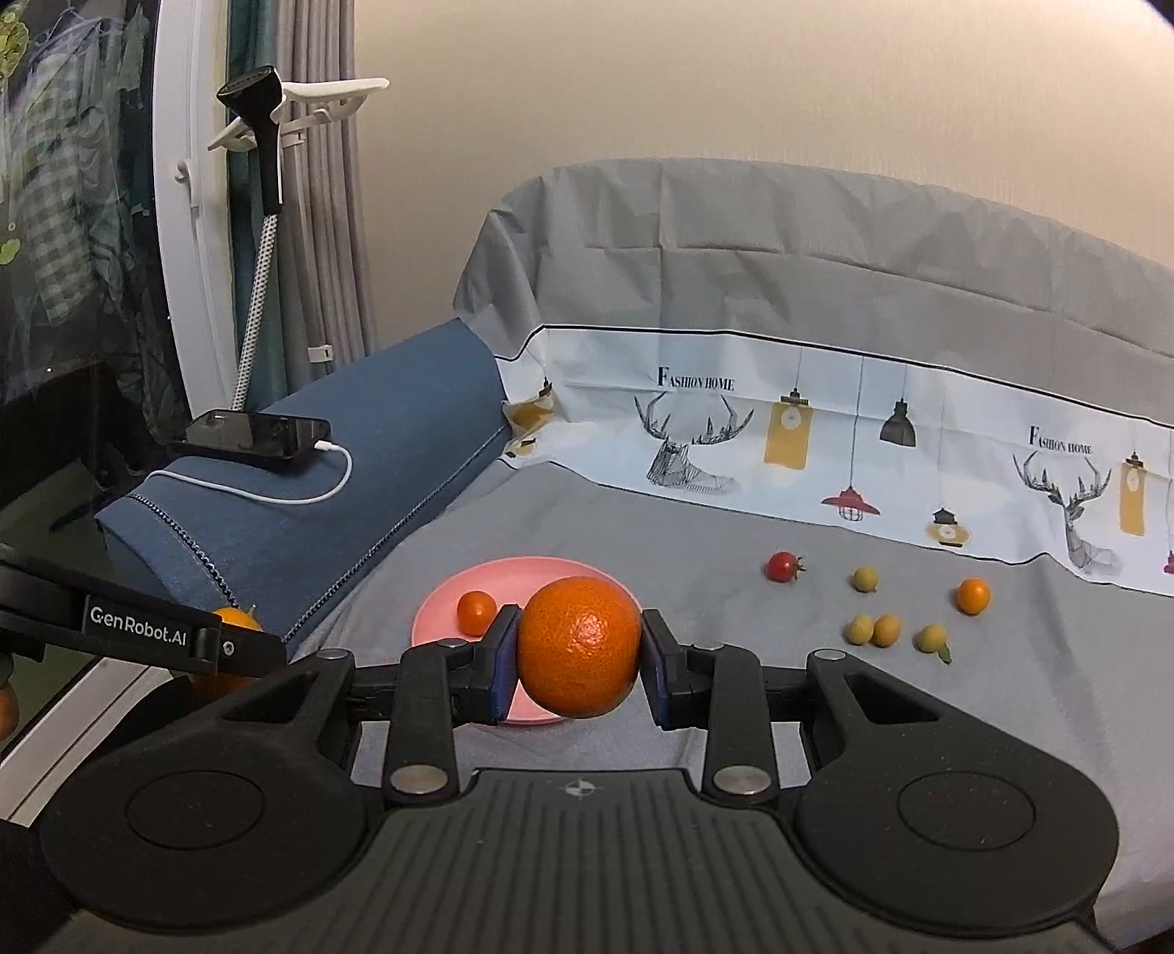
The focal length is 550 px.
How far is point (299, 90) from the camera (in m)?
0.61
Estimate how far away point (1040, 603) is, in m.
0.45
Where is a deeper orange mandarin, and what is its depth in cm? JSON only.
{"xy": [580, 646], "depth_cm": 12.0}
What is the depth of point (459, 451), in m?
0.69
